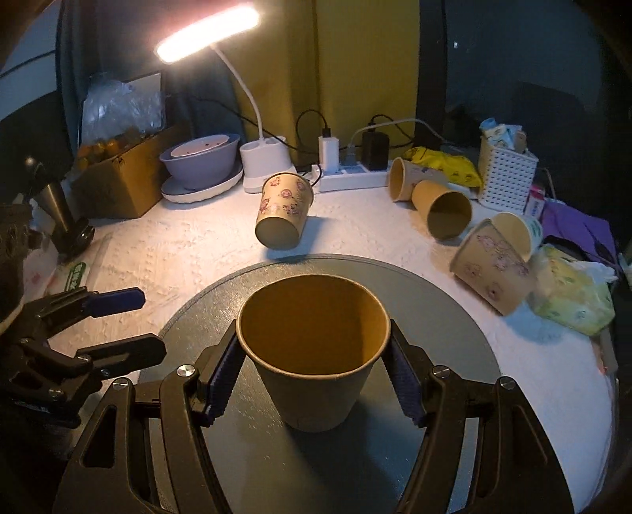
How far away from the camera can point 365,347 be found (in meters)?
0.128

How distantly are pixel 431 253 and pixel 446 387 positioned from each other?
23.8 centimetres

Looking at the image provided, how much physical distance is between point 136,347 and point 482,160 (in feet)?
1.719

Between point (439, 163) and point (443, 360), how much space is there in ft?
1.091

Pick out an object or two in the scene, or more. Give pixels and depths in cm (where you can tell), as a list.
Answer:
- tissue pack (572, 292)
- cardboard box (118, 182): 32.2 cm
- round grey mat (454, 316): 19.8 cm
- plain brown paper cup (316, 356): 15.7 cm
- white basket (505, 174): 29.6 cm
- power strip (351, 178): 39.9 cm

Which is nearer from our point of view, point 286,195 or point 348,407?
point 348,407

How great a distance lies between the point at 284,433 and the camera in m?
0.137

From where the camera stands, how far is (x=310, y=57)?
324mm

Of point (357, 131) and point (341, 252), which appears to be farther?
point (357, 131)

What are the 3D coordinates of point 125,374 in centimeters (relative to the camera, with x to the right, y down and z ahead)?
(-9.6, 5.9, 8.7)

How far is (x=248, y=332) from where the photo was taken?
0.116 metres

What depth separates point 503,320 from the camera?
0.608ft

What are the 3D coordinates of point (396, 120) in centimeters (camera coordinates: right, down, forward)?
(15.7, -25.8, 38.2)

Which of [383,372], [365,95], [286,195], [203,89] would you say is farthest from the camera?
[203,89]

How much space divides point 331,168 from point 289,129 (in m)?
0.115

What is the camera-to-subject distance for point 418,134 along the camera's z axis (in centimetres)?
40.5

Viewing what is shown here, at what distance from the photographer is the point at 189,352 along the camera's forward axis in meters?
0.188

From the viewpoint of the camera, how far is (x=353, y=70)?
0.323 m
